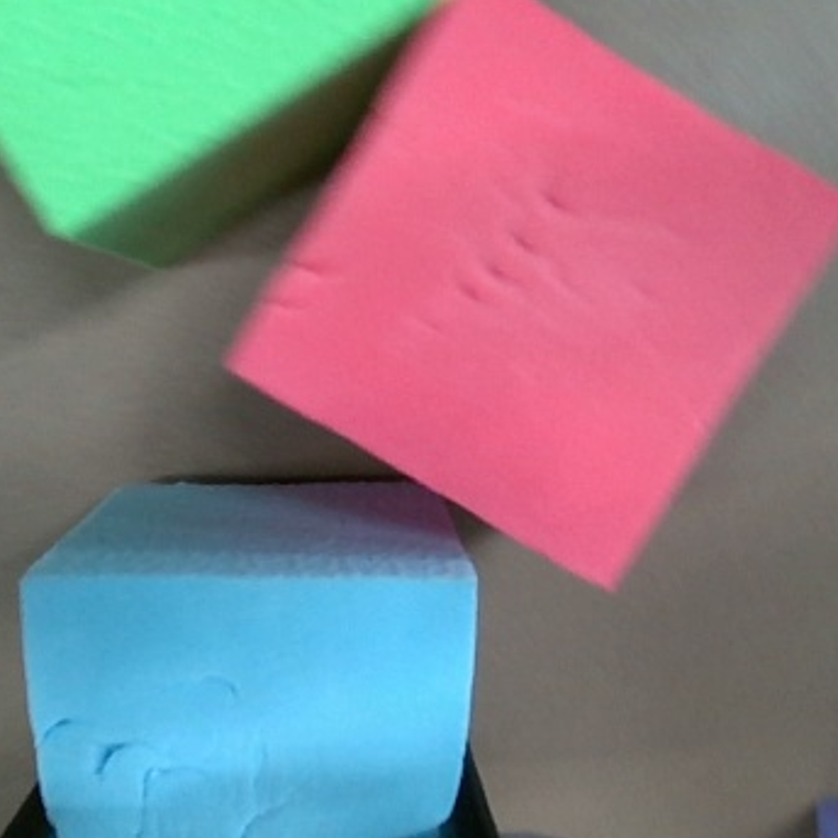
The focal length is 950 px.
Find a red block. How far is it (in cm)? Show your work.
Location: (544, 271)
Endpoints: (417, 475), (661, 85)
Size in pixels = √((661 − 417)² + (475 − 85)²) = 460 px
Actual size ≈ 6.0 cm
Distance = focal length × actual size / size in pixels = 950 × 6.0 / 460 = 12.4 cm
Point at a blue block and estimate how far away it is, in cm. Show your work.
Location: (252, 654)
Endpoints: (37, 741), (466, 741)
Size in pixels = 466 − 37 = 429 px
Actual size ≈ 5.6 cm
Distance = focal length × actual size / size in pixels = 950 × 5.6 / 429 = 12.4 cm
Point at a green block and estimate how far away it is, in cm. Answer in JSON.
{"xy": [164, 32], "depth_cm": 11.9}
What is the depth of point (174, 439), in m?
0.185
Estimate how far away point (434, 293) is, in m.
0.124
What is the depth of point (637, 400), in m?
0.125
